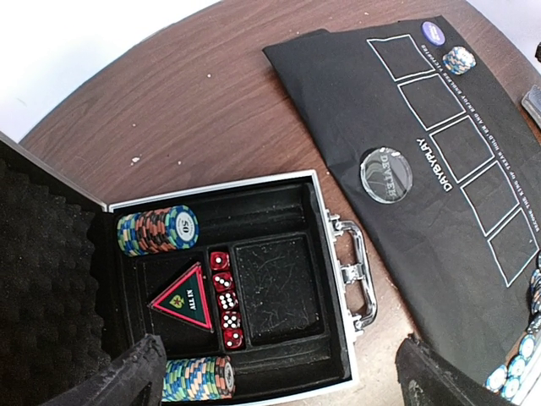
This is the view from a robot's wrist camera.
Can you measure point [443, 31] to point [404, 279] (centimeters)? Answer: It's about 42.2 centimeters.
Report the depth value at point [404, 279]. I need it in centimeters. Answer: Somewhere near 27.1 centimeters.
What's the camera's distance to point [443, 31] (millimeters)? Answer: Point [443, 31] sits about 368 millimeters away.
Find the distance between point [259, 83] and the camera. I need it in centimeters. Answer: I'd estimate 32.4 centimeters.
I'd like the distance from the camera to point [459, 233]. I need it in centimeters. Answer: Roughly 28.9 centimeters from the viewpoint.
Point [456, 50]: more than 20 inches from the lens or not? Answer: No
